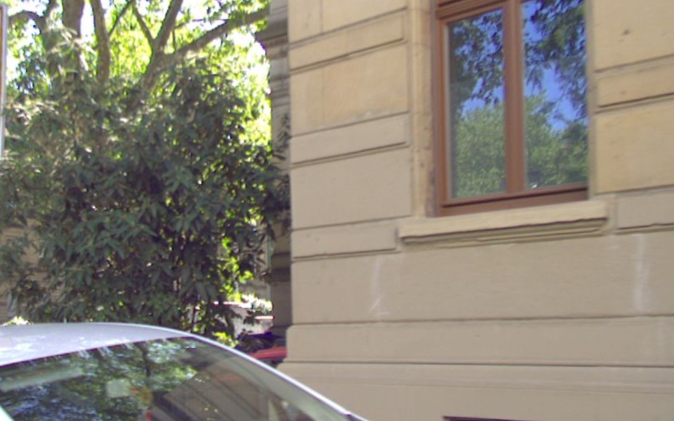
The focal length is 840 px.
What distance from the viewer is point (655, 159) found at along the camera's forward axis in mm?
4981

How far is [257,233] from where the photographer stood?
24.5ft

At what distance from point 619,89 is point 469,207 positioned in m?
1.16

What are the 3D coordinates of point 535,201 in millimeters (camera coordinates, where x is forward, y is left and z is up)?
(5573, -1194, 32)

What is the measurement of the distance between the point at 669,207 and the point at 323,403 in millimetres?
2653

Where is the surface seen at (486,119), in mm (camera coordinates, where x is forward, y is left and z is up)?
(5884, -935, 557)

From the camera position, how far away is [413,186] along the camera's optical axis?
5.74 metres

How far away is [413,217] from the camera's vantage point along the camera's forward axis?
570 cm

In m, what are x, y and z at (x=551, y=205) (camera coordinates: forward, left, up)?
(5.17, -1.19, 0.01)

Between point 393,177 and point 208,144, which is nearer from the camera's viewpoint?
point 393,177

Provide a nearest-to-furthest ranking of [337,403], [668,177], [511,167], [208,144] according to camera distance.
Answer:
[337,403] → [668,177] → [511,167] → [208,144]

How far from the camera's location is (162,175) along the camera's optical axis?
7058 mm

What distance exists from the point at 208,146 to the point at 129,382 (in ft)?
16.7

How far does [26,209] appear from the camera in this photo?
23.6 feet

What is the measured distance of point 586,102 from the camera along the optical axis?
5.62m

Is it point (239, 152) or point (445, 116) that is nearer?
point (445, 116)

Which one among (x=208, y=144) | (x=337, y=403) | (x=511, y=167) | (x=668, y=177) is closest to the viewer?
(x=337, y=403)

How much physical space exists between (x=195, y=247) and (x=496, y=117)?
9.69 feet

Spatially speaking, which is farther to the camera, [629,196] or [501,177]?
[501,177]

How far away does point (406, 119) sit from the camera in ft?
19.0

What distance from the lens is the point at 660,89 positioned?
16.3ft

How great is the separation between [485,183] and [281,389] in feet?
9.92

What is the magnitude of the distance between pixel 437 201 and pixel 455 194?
126 mm
